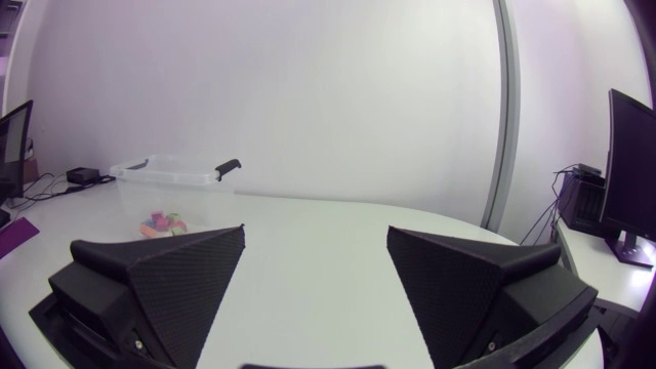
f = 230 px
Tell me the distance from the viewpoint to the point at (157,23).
Its depth is about 627mm.
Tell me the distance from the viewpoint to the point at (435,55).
Its depth is about 674mm.
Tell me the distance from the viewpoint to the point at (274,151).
Its depth is about 772mm.
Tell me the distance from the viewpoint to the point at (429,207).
Its depth is about 824mm.
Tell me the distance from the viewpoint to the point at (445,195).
Its depth is about 811mm.
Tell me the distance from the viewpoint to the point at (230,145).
Its depth is about 767mm.
